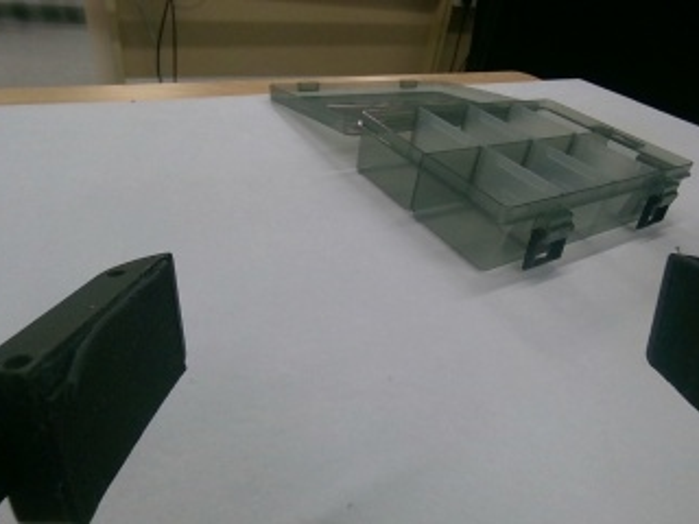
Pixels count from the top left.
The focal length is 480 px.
> How far does the camera sit from the compartment box at x=512, y=164 in inches?
10.8 in.
> What is the distance between the compartment box at x=512, y=164 and the spot at x=22, y=92, measured point to point in inches?
15.9 in.
> Distance of the spot at x=22, y=92 from the lens in inches?
16.0 in.
> What is the depth value of the spot at x=448, y=127 in inches?
12.2 in.
> How far from the camera would you say the spot at x=385, y=191 is in inches?
12.1 in.
> distance from camera to the spot at x=466, y=31 in inches?
71.9 in.
